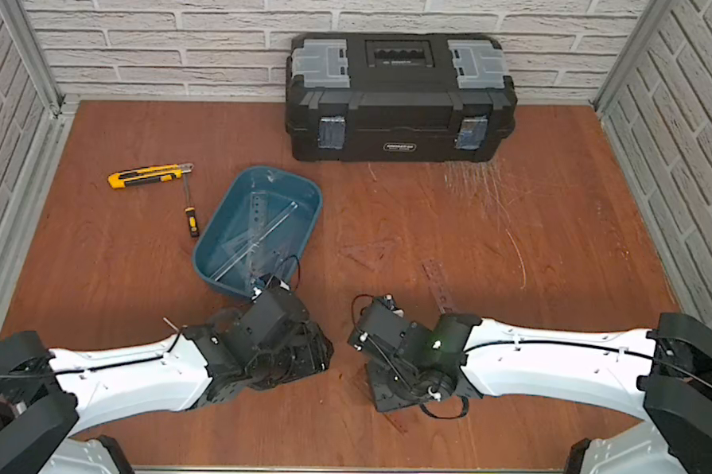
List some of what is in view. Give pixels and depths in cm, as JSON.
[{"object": "long clear straight ruler", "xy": [287, 211], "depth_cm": 105.1}, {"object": "black plastic toolbox", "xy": [356, 98], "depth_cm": 100.1}, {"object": "yellow utility knife", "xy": [134, 176], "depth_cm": 108.9}, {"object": "small yellow-handled screwdriver", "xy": [190, 211], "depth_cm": 105.0}]
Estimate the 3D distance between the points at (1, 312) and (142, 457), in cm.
33.4
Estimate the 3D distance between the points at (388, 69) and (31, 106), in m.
0.736
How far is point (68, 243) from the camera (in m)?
1.014
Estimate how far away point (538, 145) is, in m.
1.177
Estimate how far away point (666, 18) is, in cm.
105.7
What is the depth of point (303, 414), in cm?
83.8
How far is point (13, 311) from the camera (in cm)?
93.6
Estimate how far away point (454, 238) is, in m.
1.024
